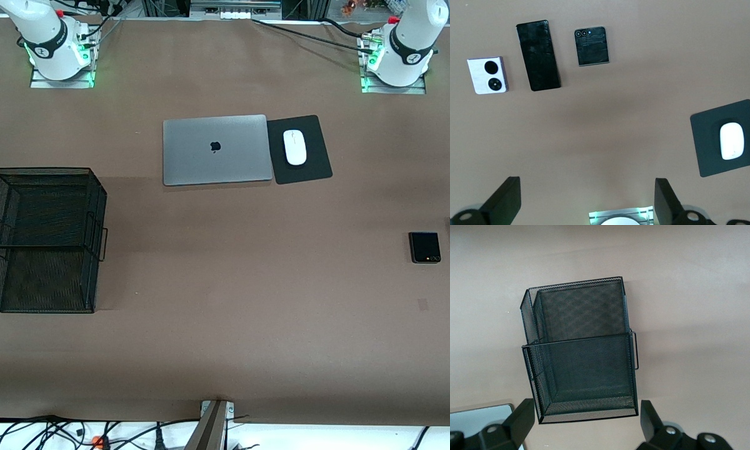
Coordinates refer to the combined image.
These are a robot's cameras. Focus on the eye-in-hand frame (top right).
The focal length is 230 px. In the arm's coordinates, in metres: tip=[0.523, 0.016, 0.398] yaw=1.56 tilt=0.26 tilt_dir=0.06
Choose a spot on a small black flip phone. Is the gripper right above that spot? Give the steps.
Small black flip phone: at (591, 45)
Going straight down, the gripper lands at: (594, 65)
Gap right in the image ≈ -0.006 m
Gap up in the image ≈ 0.046 m
Image right, in the arm's axes = (cos(yaw), sin(yaw)) = (cos(1.56), sin(1.56)) = (0.011, 1.000)
Image up, in the arm's axes = (-sin(yaw), cos(yaw)) = (-1.000, 0.011)
Move = gap right × image right + gap up × image up = -0.006 × (0.011, 1.000) + 0.046 × (-1.000, 0.011) = (-0.046, -0.005) m
Goal = tip + move = (0.523, 0.016) + (-0.046, -0.005) = (0.477, 0.011) m
Distance to move = √((-0.046)² + (-0.005)²) = 0.046 m
Lined up (within 0.02 m)? 0.046 ≥ 0.02, so no
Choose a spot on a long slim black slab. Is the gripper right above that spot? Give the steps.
Long slim black slab: at (537, 55)
Going straight down, the gripper lands at: (594, 65)
Gap right in the image ≈ -0.132 m
Gap up in the image ≈ 0.027 m
Image right, in the arm's axes = (cos(yaw), sin(yaw)) = (cos(1.56), sin(1.56)) = (0.011, 1.000)
Image up, in the arm's axes = (-sin(yaw), cos(yaw)) = (-1.000, 0.011)
Move = gap right × image right + gap up × image up = -0.132 × (0.011, 1.000) + 0.027 × (-1.000, 0.011) = (-0.028, -0.132) m
Goal = tip + move = (0.523, 0.016) + (-0.028, -0.132) = (0.495, -0.116) m
Distance to move = √((-0.028)² + (-0.132)²) = 0.135 m
Lined up (within 0.02 m)? 0.135 ≥ 0.02, so no
